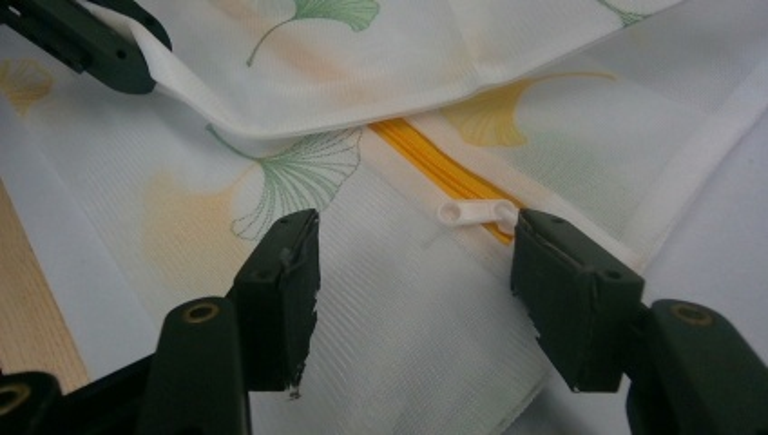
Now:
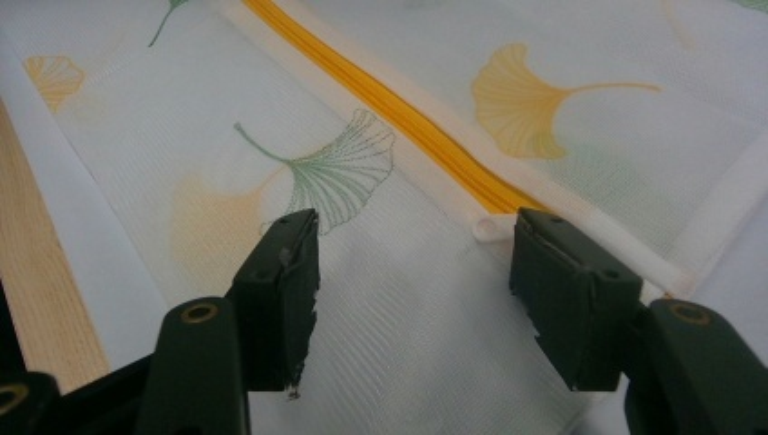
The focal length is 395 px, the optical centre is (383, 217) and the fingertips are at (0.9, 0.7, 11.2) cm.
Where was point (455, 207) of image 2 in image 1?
[419, 195]
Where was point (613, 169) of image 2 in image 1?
[570, 155]
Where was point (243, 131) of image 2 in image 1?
[215, 132]
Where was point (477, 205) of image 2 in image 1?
[440, 193]
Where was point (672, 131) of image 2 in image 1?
[625, 117]
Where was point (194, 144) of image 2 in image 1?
[165, 145]
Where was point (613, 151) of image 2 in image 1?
[570, 138]
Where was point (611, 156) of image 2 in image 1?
[568, 143]
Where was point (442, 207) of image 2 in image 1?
[408, 197]
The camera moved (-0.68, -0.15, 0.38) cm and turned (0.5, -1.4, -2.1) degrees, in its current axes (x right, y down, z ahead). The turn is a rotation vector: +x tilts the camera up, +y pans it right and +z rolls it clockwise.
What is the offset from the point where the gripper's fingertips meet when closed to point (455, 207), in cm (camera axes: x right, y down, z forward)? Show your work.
Match in image 1: (419, 195)
Lens distortion: small
Without the rotation = (419, 195) rotated by (-0.5, 1.4, 2.1) degrees = (429, 200)
Parallax in x = 429 − 455 = -26 px
Pixels from centre = 429 − 383 = 46 px
Depth = (focal length × move right − pixels from centre × move ahead) / parallax = (395 × (-0.68) − 46 × 0.38) / (-26) = (-268.6 − 17.48) / (-26) = -286.08 / (-26) = 11.0 cm
Right of the camera = (x − centre x) × depth / focal length = (455 − 383) × 11.0 / 395 = 2.0 cm
Down from the camera = (y − centre y) × depth / focal length = (207 − 217) × 11.0 / 395 = -0.3 cm
From the fingertips = (right, down, depth) − fingertips = (2.0, -0.3, 11.0) − (0.9, 0.7, 11.2) = (1.1, -1.0, -0.2) cm
Would the fingertips close on that exact spot? yes
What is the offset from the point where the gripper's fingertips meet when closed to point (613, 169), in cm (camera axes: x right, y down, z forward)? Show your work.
Match in image 1: (570, 155)
Lens distortion: small
Without the rotation = (570, 155) rotated by (-0.5, 1.4, 2.1) degrees = (584, 165)
Parallax in x = 584 − 613 = -29 px
Pixels from centre = 584 − 383 = 201 px
Depth = (focal length × move right − pixels from centre × move ahead) / parallax = (395 × (-0.68) − 201 × 0.38) / (-29) = (-268.6 − 76.38) / (-29) = -344.98 / (-29) = 11.9 cm
Right of the camera = (x − centre x) × depth / focal length = (613 − 383) × 11.9 / 395 = 6.9 cm
Down from the camera = (y − centre y) × depth / focal length = (169 − 217) × 11.9 / 395 = -1.4 cm
From the fingertips = (right, down, depth) − fingertips = (6.9, -1.4, 11.9) − (0.9, 0.7, 11.2) = (6.0, -2.1, 0.7) cm
Would the fingertips close on that exact spot? no
